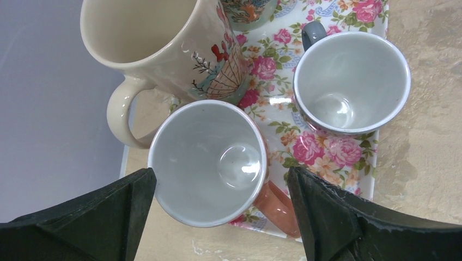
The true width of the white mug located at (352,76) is 67 mm.
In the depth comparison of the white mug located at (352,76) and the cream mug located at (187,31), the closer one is the cream mug.
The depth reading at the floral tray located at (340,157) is 222 mm.
